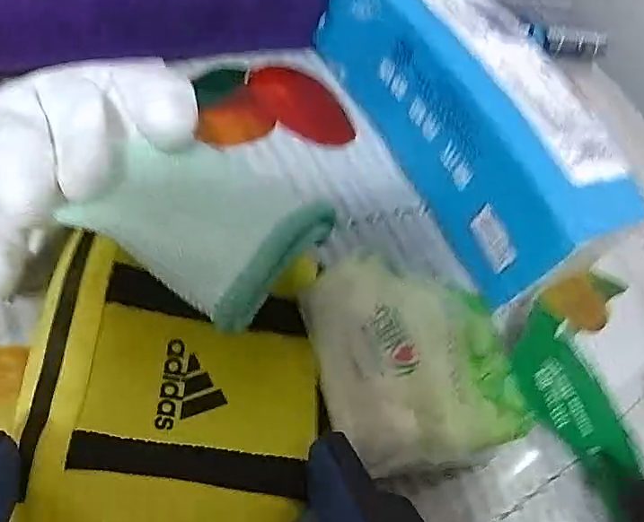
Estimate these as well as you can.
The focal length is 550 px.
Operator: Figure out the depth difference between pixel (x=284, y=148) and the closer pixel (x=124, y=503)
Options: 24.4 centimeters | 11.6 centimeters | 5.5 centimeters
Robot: 11.6 centimeters
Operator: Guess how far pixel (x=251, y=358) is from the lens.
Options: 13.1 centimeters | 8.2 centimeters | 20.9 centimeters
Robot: 13.1 centimeters
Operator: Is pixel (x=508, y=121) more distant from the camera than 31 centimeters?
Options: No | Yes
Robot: No
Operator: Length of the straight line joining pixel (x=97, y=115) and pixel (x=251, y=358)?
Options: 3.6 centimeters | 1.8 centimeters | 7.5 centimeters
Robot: 7.5 centimeters
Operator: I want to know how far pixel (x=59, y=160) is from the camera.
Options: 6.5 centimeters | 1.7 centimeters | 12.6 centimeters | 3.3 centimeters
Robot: 12.6 centimeters
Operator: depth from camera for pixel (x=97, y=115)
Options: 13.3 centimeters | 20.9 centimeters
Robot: 13.3 centimeters
